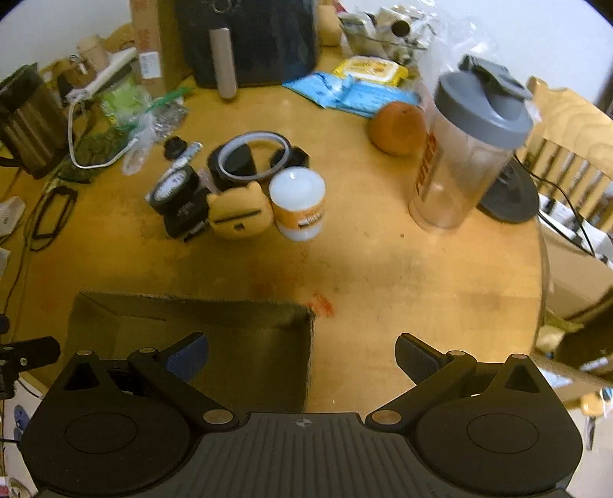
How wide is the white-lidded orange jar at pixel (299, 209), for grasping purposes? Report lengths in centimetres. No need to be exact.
5 cm
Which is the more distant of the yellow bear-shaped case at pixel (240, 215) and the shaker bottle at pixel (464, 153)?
The more distant is the yellow bear-shaped case.
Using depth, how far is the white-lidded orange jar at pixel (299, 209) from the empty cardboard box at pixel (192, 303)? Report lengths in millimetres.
I'd say 129 mm.
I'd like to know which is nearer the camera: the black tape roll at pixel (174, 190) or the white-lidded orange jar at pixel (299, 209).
The white-lidded orange jar sits closer.
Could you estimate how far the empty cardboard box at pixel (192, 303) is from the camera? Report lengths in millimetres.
Approximately 223 mm.
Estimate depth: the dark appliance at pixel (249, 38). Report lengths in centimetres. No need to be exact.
The depth is 37 cm.
